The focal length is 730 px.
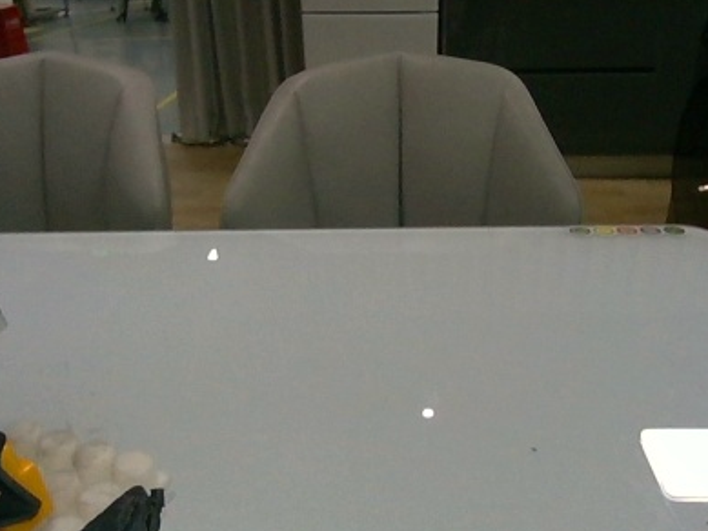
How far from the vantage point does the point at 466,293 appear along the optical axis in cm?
74.6

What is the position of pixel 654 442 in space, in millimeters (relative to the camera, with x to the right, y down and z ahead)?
(220, 130, 516)

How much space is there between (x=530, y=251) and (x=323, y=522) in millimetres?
484

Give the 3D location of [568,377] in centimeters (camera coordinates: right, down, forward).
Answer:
(18.0, 9.4, 59.8)

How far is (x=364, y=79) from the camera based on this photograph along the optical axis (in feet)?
3.312

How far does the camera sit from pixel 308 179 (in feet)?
3.291

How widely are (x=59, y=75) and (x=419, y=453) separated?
0.769 metres

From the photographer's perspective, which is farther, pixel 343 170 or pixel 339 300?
pixel 343 170

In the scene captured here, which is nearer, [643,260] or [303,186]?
[643,260]

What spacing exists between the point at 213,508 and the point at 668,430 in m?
0.337

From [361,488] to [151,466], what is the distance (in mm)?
139

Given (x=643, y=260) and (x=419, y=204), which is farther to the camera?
(x=419, y=204)

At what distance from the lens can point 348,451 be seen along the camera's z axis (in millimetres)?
514

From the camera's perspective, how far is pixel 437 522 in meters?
0.447

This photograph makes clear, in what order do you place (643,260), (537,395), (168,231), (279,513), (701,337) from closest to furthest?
1. (279,513)
2. (537,395)
3. (701,337)
4. (643,260)
5. (168,231)

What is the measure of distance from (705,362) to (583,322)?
114 mm

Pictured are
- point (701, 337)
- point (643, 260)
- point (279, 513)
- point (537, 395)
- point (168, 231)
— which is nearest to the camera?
point (279, 513)

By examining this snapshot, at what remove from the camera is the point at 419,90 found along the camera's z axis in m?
1.012

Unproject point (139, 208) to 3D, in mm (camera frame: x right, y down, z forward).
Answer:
(-275, -72, 945)

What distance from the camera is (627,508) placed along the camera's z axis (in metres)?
0.455

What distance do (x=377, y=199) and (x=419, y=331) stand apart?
14.72 inches

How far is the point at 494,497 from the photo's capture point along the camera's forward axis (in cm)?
46.7

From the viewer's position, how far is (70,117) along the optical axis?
0.994 m
